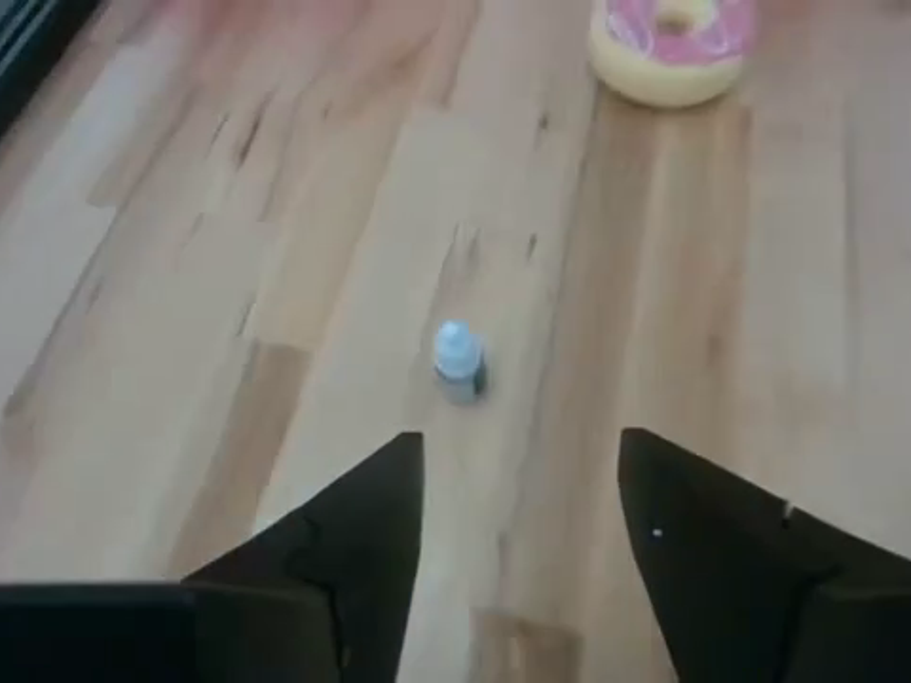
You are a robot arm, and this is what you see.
Suppose the gripper grabbed at its current spot and missed the pink donut; from the camera's view, was the miss to the right or left of the pink donut?
[A] right [B] left
B
If a tape measure were stretched from the tiny bottle at (458, 357) to the pink donut, which way would it unroll in the image, right or left?
[A] left [B] right
B
A scanner reads this picture one horizontal line at a time, beginning with the bottom line. Which of the pink donut or the tiny bottle at (458, 357) does it reach first?
[A] the tiny bottle [B] the pink donut
A
